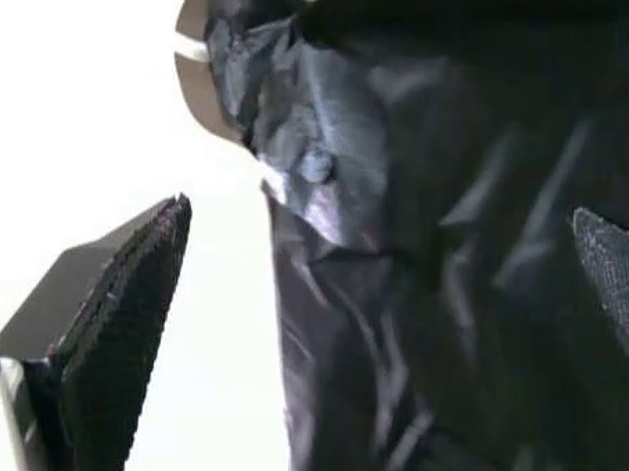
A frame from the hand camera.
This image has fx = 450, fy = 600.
Is the spot at pixel (x=427, y=15) or the spot at pixel (x=503, y=287) the nearer one? Answer: spot at pixel (x=427, y=15)
The spot at pixel (x=518, y=165) vs the spot at pixel (x=104, y=407): is the first one nearer the camera? (Y/N) Answer: N
what depth is the spot at pixel (x=311, y=380) at
In millimeters, please. Leave out the unit. Answer: 241
Compute the depth of the spot at pixel (x=528, y=416) in camera coordinates. In millimeters, please. Leave out the unit. Answer: 204
